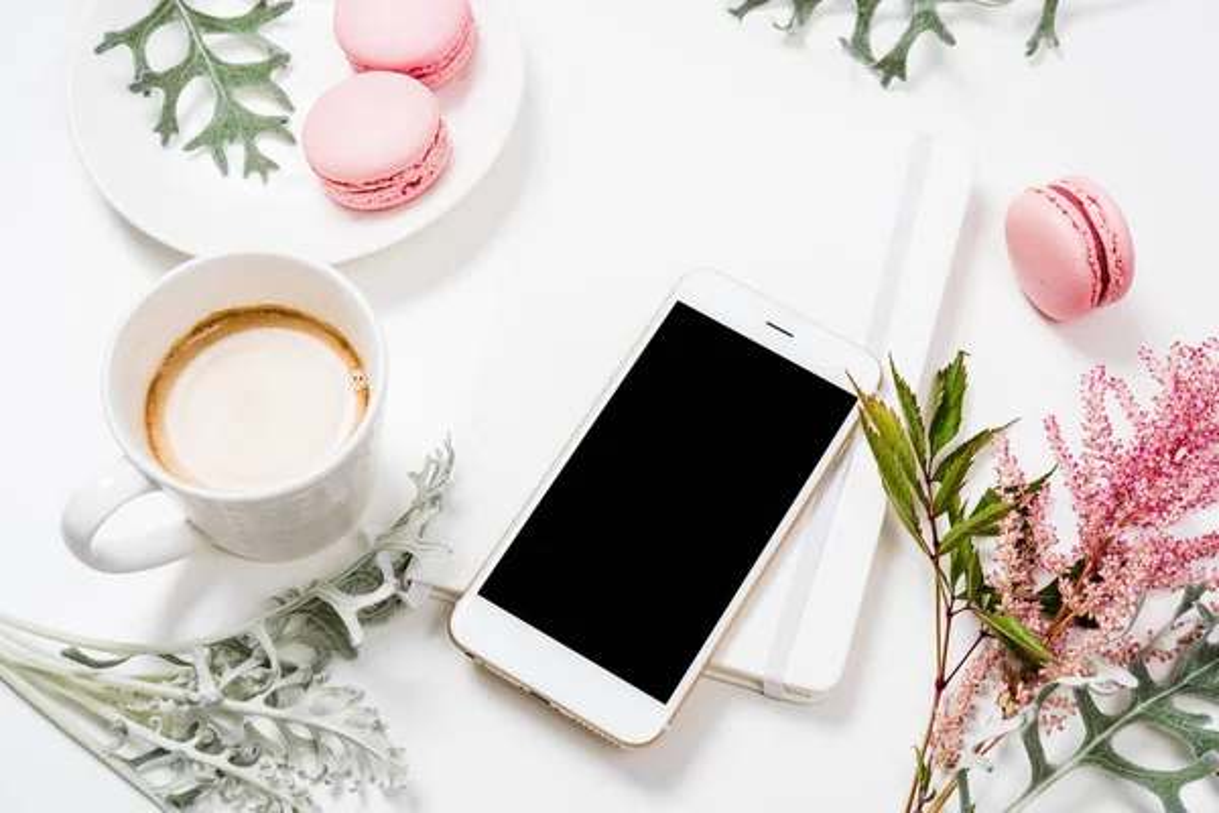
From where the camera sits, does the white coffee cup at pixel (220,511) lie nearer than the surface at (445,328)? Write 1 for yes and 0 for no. 1
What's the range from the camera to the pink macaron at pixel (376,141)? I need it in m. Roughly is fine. Approx. 0.64m
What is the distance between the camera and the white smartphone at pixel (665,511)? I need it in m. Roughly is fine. Approx. 0.63m
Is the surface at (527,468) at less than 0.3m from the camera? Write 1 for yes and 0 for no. 0
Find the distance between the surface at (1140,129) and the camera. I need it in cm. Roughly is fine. Approx. 68cm
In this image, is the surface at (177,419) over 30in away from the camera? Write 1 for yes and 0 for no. 0
